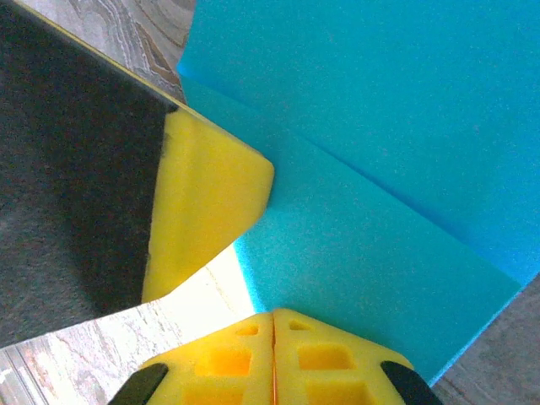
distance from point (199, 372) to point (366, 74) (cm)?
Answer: 6.9 cm
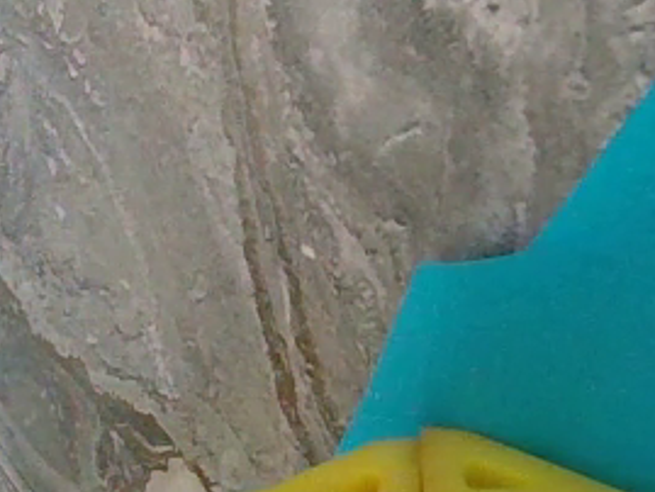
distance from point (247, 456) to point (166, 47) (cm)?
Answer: 5.1 cm
